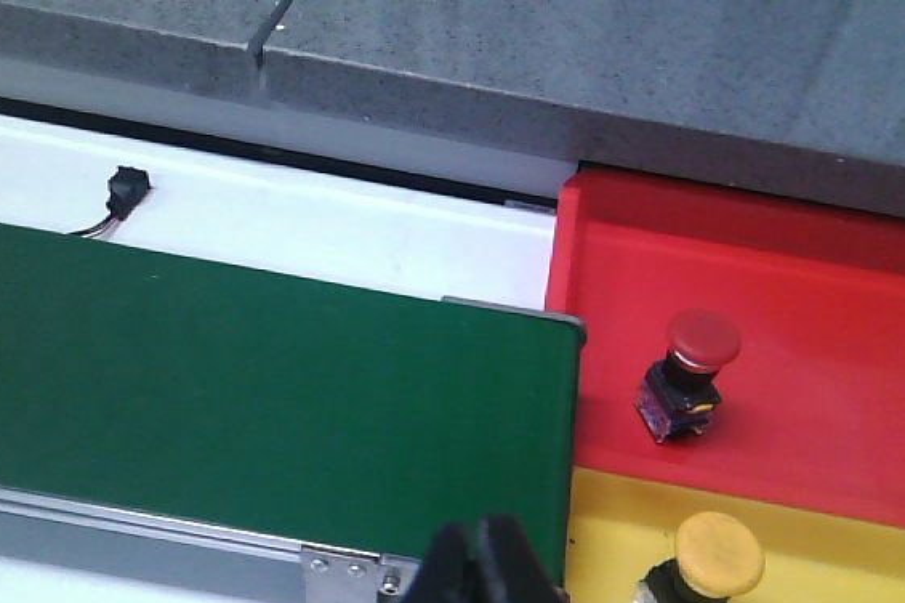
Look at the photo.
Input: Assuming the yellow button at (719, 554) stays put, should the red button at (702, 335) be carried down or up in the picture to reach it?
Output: Down
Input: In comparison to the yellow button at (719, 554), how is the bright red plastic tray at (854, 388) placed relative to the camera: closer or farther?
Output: Farther
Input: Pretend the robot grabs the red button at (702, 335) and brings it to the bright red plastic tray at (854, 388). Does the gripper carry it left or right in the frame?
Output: Right
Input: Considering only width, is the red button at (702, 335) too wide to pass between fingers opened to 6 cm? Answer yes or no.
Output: No
